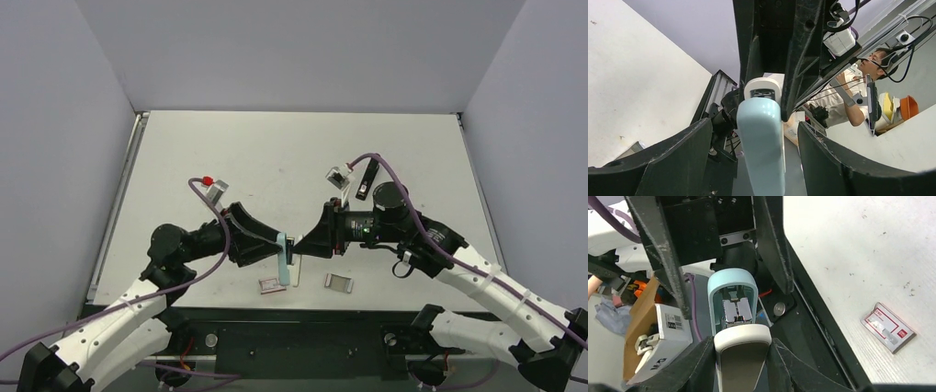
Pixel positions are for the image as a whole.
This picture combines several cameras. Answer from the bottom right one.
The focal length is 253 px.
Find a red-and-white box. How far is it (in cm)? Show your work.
Location: (887, 327)
Endpoints: (871, 311), (904, 344)
Span in the image = sqrt((904 - 871)^2 + (344 - 311)^2) = 47 px
True span: about 6.4 cm
Distance = focal length * true span / span in the image = 253 * 6.4 / 47 = 34.5 cm
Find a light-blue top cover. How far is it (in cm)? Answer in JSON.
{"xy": [732, 289], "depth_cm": 14.5}
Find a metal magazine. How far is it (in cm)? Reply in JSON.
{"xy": [736, 311], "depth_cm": 13.9}
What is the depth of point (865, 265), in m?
0.412
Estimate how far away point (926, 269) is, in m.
0.346
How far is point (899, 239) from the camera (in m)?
0.382
